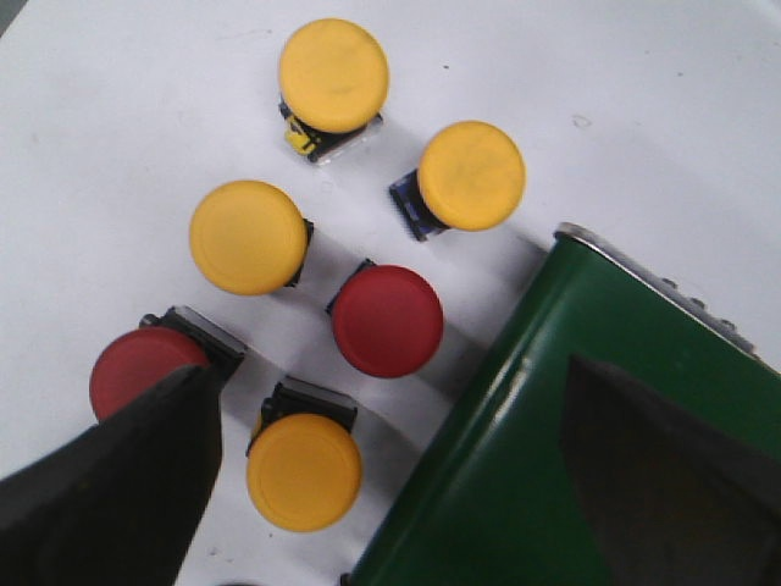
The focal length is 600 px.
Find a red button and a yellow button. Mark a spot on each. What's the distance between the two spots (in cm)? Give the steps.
Red button: at (388, 322), depth ~ 20.2 cm
Yellow button: at (332, 61), depth ~ 20.4 cm
Difference across the image ~ 9.1 cm
Depth difference = 20.4 - 20.2 = 0.2 cm
Distance = sqrt(difference across the image**2 + depth difference**2) = sqrt(9.1**2 + 0.2**2) = 9.1 cm
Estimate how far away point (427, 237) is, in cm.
25.9
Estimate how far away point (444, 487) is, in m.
0.21
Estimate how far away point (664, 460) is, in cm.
8.2
